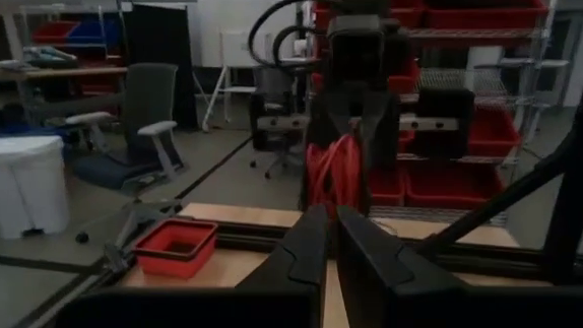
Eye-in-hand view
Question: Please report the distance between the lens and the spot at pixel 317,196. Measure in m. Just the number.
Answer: 0.17

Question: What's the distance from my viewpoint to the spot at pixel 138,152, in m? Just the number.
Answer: 2.14

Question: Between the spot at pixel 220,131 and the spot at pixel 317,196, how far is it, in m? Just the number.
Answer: 4.72

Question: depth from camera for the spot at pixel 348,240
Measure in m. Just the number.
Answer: 0.08

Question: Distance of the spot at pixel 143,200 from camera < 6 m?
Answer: yes

